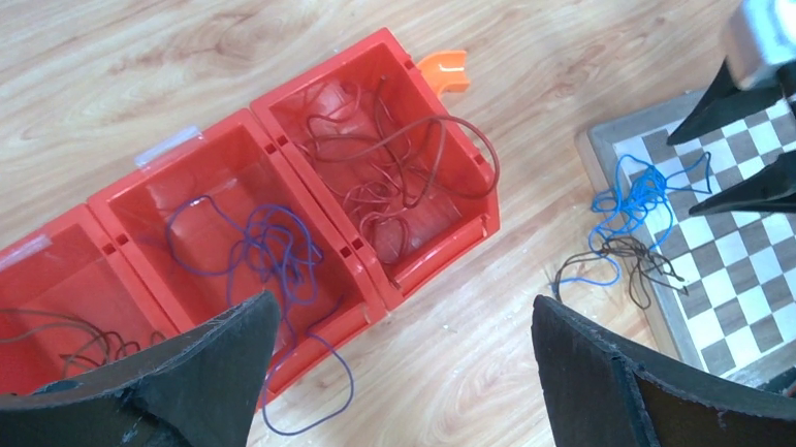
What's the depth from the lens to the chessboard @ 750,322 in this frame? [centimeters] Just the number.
42.7

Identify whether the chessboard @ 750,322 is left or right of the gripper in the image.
right

